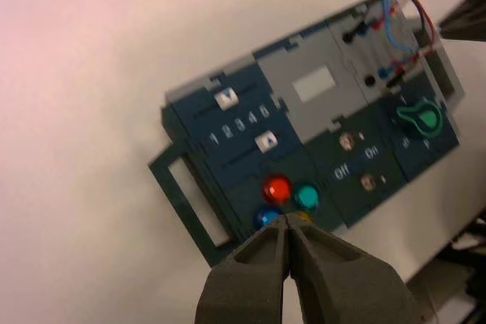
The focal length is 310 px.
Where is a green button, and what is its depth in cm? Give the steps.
Location: (305, 196)
Endpoints: (294, 197), (318, 197)
Span in pixels = 318 - 294 = 24 px
Real span ~ 2.5 cm
Depth = focal length * real span / span in pixels = 310 * 2.5 / 24 = 32.3 cm
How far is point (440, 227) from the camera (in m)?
0.499
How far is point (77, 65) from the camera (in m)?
0.352
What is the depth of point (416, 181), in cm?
48.8
